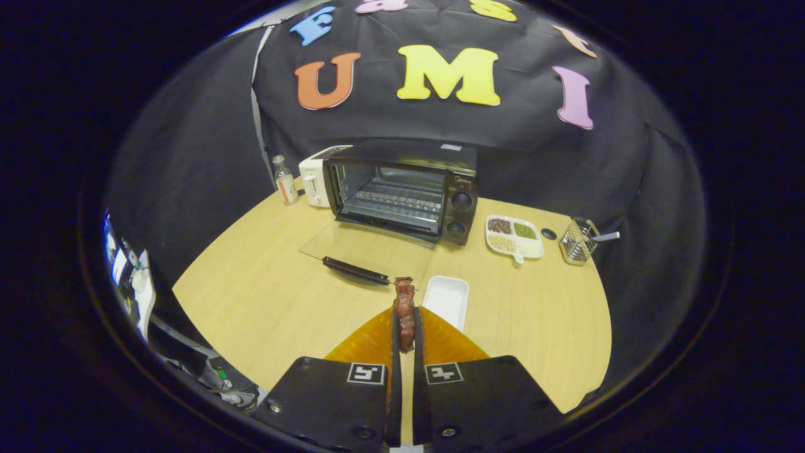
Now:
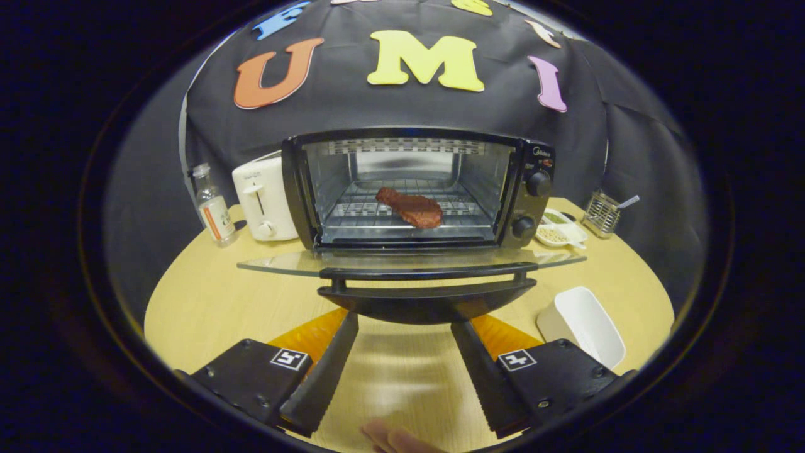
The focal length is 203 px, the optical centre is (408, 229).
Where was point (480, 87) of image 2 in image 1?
[496, 101]
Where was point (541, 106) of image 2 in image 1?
[561, 122]
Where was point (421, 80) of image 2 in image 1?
[440, 96]
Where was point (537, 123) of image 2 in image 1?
[553, 139]
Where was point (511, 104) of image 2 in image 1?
[527, 119]
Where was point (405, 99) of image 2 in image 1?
[428, 112]
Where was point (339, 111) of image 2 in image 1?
[379, 119]
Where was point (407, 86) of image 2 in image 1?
[429, 100]
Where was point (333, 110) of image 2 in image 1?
[374, 118]
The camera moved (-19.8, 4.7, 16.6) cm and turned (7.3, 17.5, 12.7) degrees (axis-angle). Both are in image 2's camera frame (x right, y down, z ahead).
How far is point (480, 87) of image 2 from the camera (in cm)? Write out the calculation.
In image 1: (496, 101)
Lens distortion: too large to triangulate
Depth by eye ~ 43.7 cm
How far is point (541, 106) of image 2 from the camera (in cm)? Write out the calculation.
In image 1: (561, 122)
Lens distortion: too large to triangulate
Depth by eye ~ 46.4 cm
